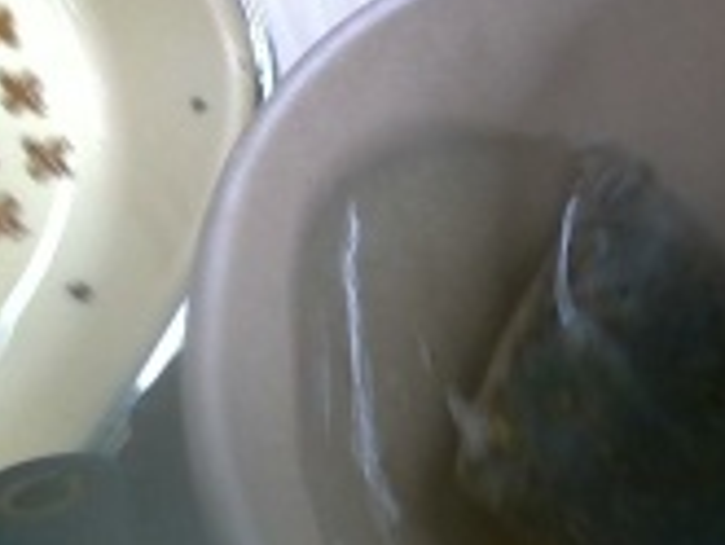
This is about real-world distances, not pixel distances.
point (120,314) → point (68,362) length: 0.4 in
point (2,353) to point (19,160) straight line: 1.2 in
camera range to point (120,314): 6.1 in
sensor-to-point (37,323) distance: 6.1 in
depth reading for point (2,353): 5.9 in
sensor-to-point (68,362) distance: 6.0 in
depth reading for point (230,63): 6.3 in
